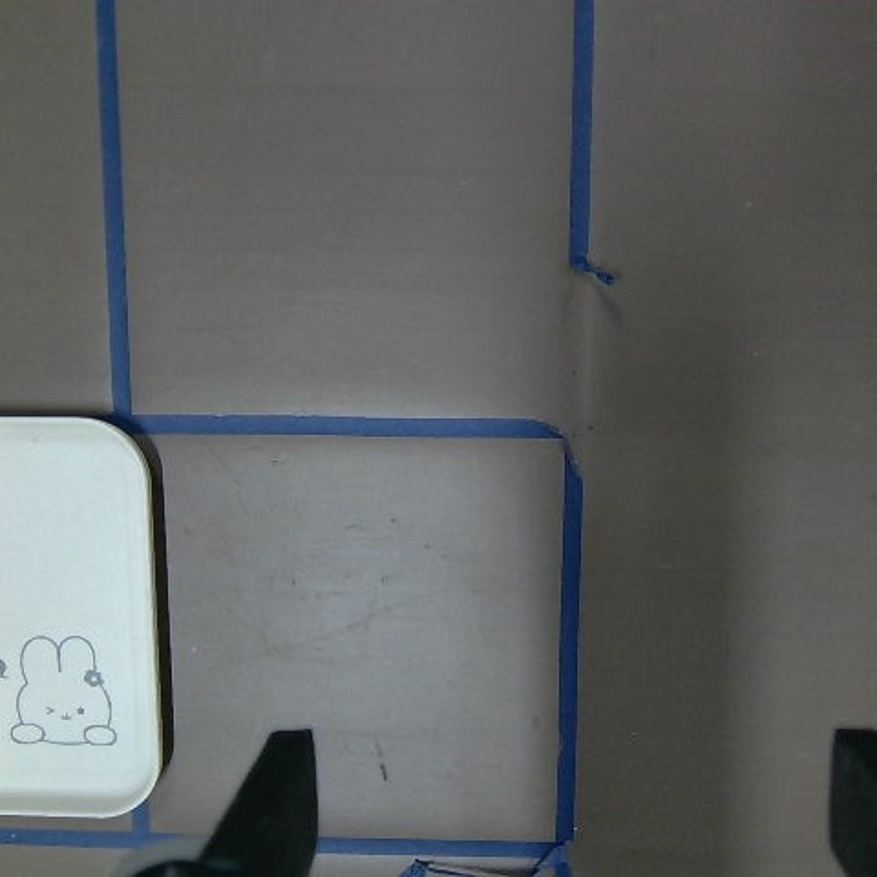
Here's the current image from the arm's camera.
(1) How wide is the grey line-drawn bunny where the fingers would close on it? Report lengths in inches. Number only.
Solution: 1.9
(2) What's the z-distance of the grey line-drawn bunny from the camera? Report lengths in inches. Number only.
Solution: 18.6
